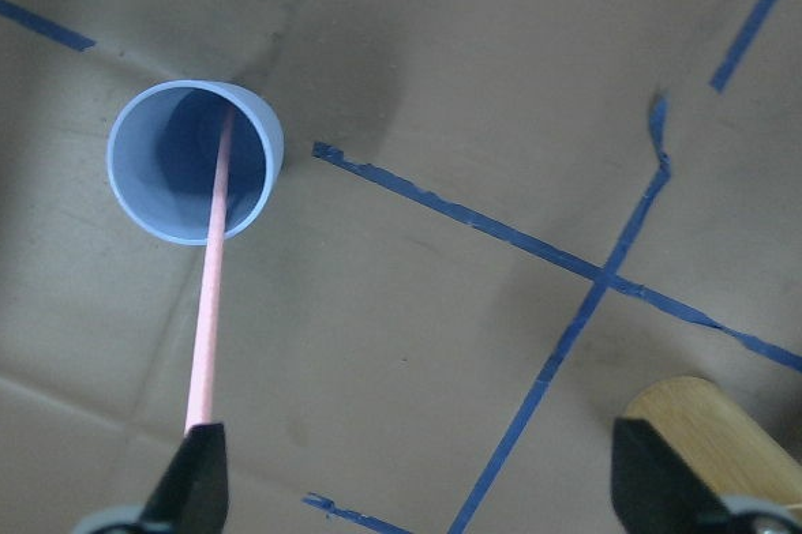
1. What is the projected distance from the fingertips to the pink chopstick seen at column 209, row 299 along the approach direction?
11.3 cm
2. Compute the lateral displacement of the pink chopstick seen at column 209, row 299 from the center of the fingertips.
left by 8.1 cm
